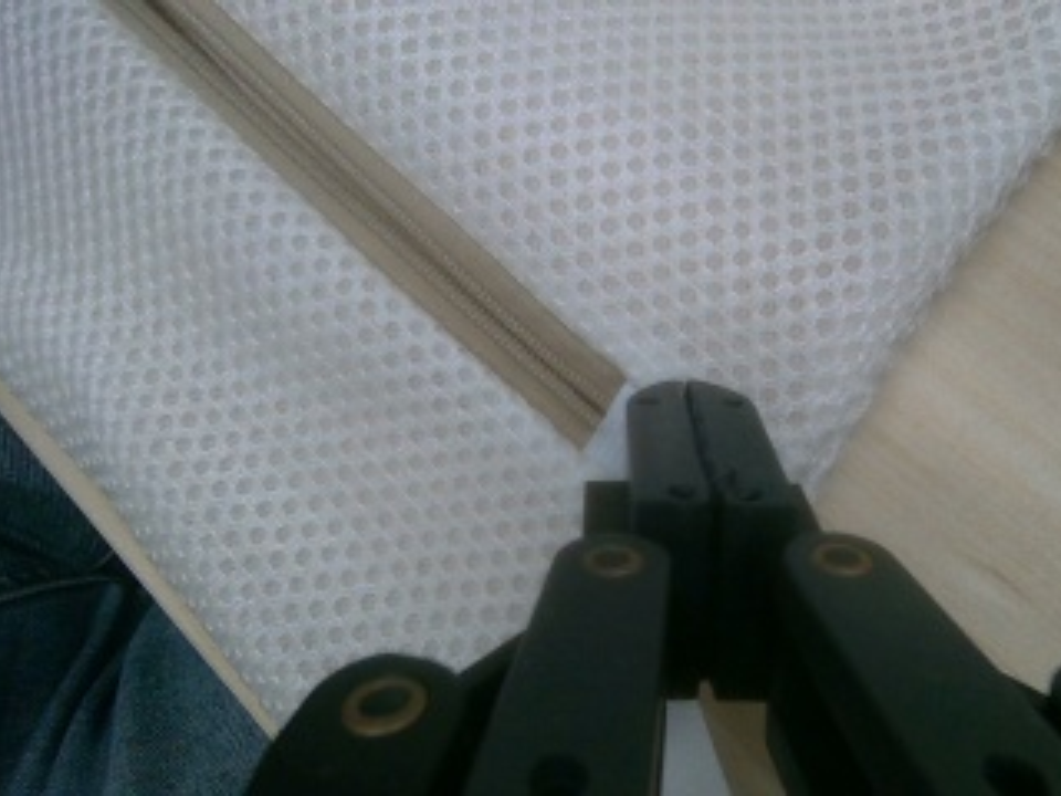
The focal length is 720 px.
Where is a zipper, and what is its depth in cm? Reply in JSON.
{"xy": [406, 237], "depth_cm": 12.0}
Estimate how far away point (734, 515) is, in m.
0.07
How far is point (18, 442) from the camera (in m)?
0.22
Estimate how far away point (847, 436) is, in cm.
9.3
